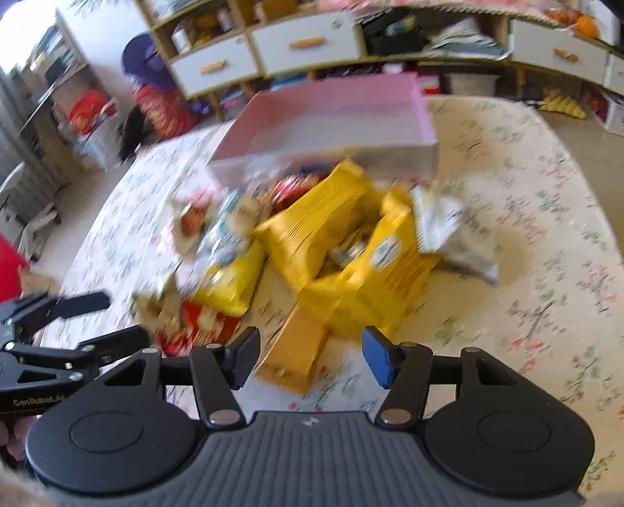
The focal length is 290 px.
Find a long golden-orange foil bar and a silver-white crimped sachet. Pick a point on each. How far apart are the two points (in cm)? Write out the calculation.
Long golden-orange foil bar: pixel (296, 351), depth ≈ 20.1 cm
Silver-white crimped sachet: pixel (449, 238), depth ≈ 18.3 cm
Difference across the image ≈ 13.2 cm
Depth difference = 20.1 − 18.3 = 1.8 cm
Total distance = √(difference across the image² + depth difference²) = √(13.2² + 1.8²) = 13.3 cm
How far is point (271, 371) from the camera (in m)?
0.196
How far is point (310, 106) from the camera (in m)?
0.412
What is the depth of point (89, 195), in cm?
134.2
